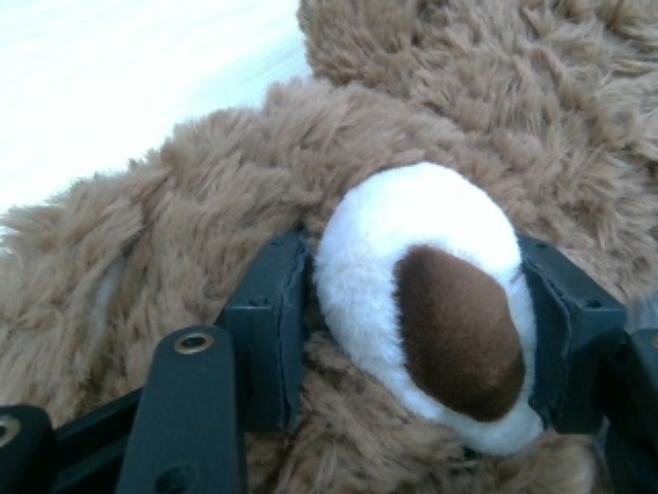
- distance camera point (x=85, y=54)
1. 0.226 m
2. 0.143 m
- 1
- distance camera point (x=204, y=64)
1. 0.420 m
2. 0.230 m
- 2
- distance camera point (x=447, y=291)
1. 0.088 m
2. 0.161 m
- 1
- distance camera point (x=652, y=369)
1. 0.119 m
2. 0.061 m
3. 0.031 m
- 2
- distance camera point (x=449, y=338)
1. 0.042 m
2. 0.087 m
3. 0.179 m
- 2
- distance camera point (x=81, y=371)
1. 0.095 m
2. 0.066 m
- 1
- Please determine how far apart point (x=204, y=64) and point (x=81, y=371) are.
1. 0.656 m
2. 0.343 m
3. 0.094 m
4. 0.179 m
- 4
